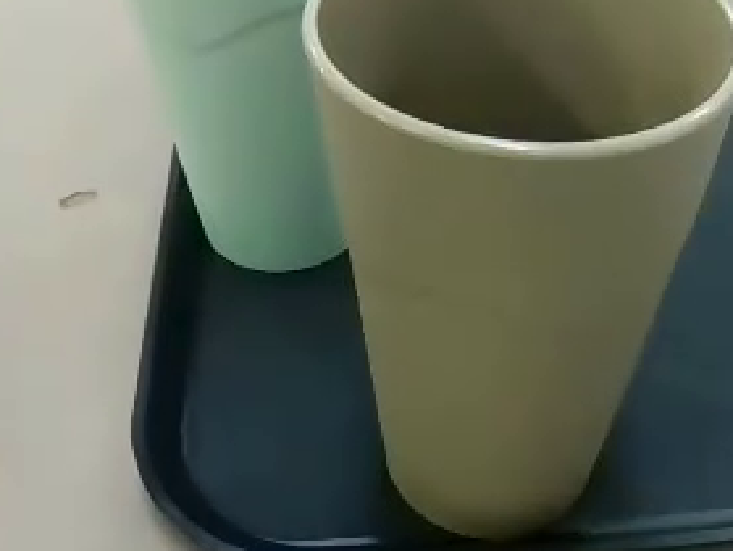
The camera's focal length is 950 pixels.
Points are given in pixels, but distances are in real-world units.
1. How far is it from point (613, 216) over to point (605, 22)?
7.1 centimetres
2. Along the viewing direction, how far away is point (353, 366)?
31.9 centimetres
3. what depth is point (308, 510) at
28.2 centimetres
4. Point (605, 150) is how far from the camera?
14.9 centimetres
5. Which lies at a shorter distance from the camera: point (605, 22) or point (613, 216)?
point (613, 216)
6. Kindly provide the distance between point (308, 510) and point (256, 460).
2.5 centimetres
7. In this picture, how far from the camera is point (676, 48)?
19.9 centimetres
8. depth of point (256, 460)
29.5 centimetres
